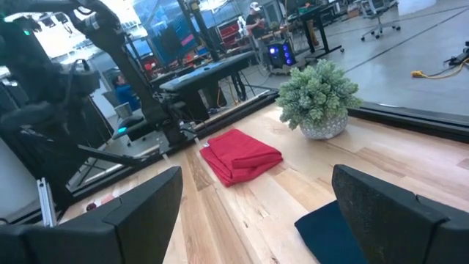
What is the Euclidean distance from the gripper fingertips to the bushy green plant @ <315, 100>? Reply in plain English.
Looks like 326 millimetres.
What's the approach-axis offset to the red cloth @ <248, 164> from the fingertips? Reply in plain English.
315 millimetres ahead.
